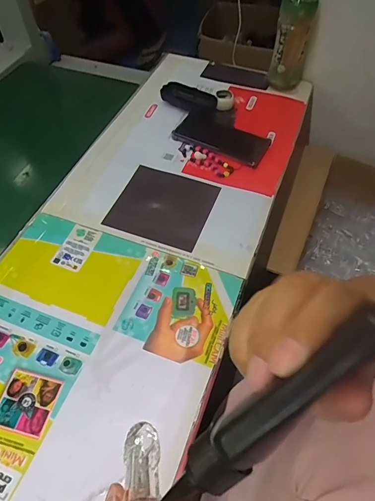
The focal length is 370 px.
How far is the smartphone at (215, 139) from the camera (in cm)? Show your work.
Edges: (181, 122), (266, 152)
Actual size parallel to the image plane ≈ 16.0 cm
Size in the image = √((266 - 181)² + (152 - 122)²) = 90 px
Distance from the camera = focal length × actual size / size in the image = 370 × 16.0 / 90 = 65.8 cm
